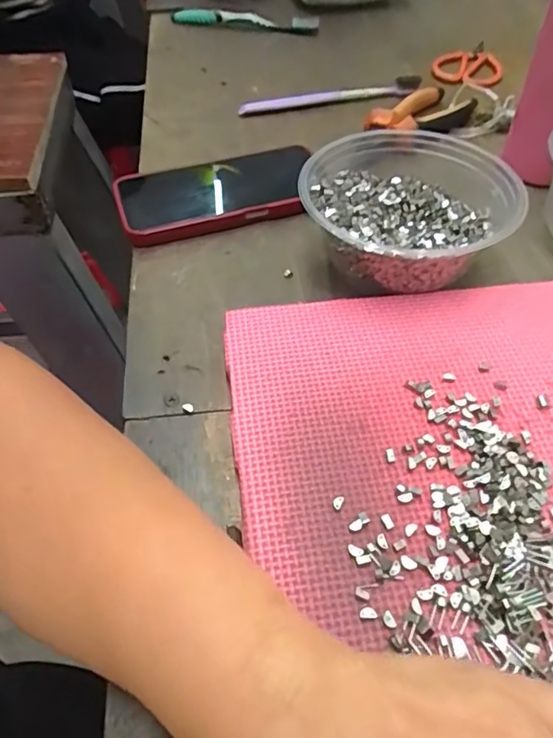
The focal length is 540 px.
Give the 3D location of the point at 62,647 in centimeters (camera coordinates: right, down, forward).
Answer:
(-7.9, 10.2, 19.8)

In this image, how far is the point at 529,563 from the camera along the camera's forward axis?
235 mm

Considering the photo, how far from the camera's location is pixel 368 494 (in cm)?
25.6

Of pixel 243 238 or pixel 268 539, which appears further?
pixel 243 238

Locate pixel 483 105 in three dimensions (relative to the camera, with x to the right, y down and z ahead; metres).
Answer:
(0.195, -0.247, 0.507)

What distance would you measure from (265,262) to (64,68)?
0.51m

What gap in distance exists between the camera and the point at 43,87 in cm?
64.6

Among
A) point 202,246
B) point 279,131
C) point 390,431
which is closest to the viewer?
point 390,431

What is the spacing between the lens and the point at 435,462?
0.27 metres

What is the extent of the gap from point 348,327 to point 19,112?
50.0cm

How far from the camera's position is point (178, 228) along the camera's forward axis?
391mm

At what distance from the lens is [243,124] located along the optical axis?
520 millimetres

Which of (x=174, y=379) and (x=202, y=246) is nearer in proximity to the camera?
(x=174, y=379)

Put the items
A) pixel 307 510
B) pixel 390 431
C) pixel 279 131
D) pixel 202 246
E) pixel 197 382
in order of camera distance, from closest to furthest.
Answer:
pixel 307 510
pixel 390 431
pixel 197 382
pixel 202 246
pixel 279 131

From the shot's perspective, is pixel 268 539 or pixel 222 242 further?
pixel 222 242

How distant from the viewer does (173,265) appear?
384 mm

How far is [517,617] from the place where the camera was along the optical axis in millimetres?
220

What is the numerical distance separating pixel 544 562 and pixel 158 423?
19.8 cm

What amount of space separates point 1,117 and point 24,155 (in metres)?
0.10

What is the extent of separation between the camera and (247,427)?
280 mm

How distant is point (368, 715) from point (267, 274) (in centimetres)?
28.4

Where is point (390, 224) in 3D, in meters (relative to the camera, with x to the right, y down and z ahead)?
(0.076, -0.096, 0.360)

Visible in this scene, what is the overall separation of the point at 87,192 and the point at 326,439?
81.3 centimetres
